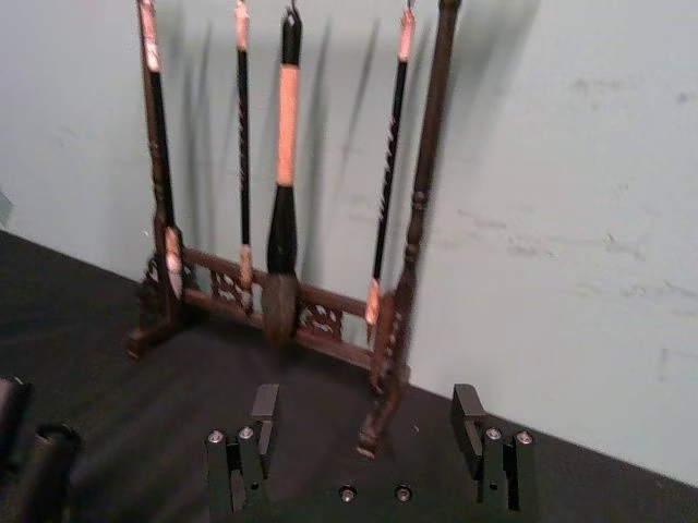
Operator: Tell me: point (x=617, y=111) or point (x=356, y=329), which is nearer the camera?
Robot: point (x=617, y=111)
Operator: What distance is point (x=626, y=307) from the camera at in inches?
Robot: 12.2
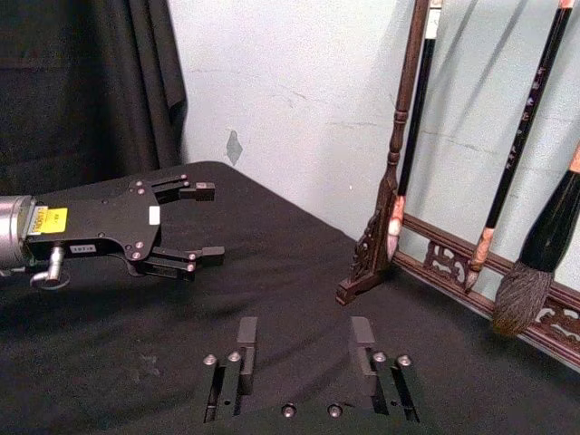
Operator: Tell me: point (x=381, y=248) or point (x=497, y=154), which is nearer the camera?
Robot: point (x=497, y=154)
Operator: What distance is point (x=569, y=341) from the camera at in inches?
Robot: 10.8
